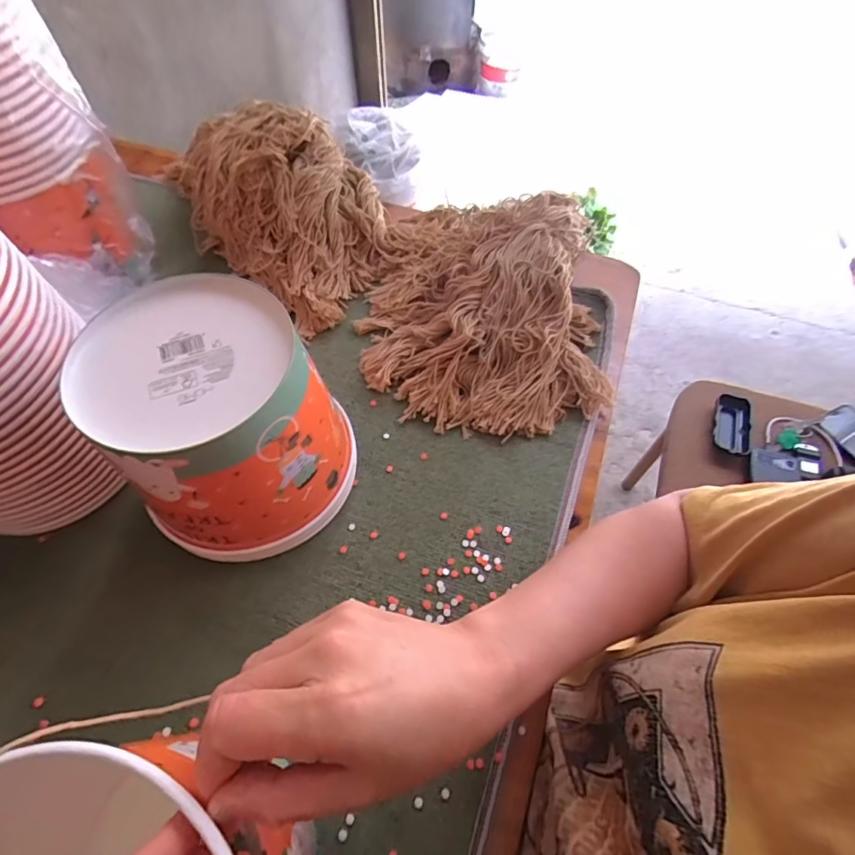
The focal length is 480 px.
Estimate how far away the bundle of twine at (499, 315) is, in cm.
46.7
